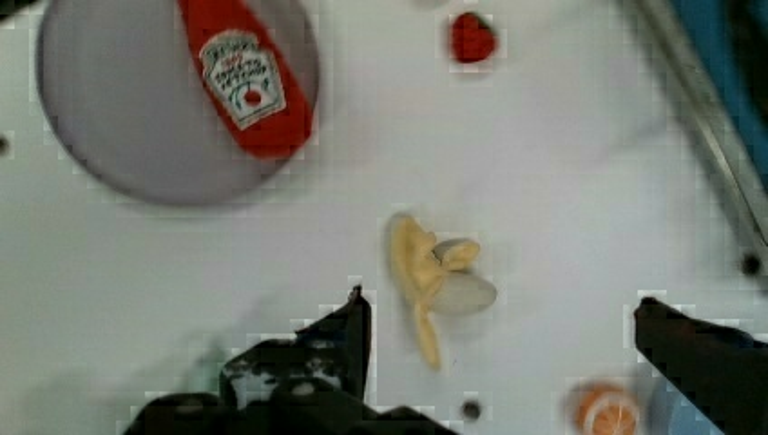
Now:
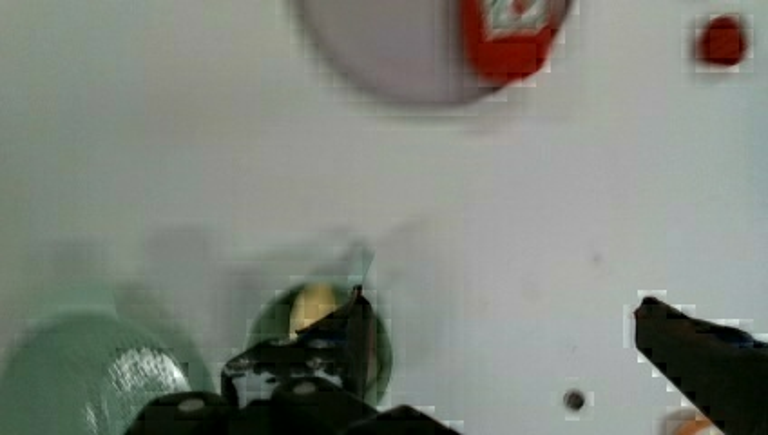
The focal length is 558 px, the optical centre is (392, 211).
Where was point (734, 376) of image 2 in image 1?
on the gripper
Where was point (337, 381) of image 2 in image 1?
on the gripper
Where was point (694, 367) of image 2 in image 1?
on the gripper
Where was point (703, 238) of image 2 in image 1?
out of view
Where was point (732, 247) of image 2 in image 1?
out of view
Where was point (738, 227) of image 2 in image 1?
out of view
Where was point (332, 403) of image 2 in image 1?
on the gripper
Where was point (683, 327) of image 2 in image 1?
on the gripper
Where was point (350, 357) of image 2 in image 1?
on the gripper
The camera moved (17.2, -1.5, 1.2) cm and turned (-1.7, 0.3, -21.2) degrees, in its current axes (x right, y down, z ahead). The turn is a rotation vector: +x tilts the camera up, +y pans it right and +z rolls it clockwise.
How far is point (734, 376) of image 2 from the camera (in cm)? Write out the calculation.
In image 1: it moves with the camera, so can't triangulate
Depth by eye ≈ 12.4 cm
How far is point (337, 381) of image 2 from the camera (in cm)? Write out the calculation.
In image 1: it moves with the camera, so can't triangulate
Depth by eye ≈ 11.0 cm
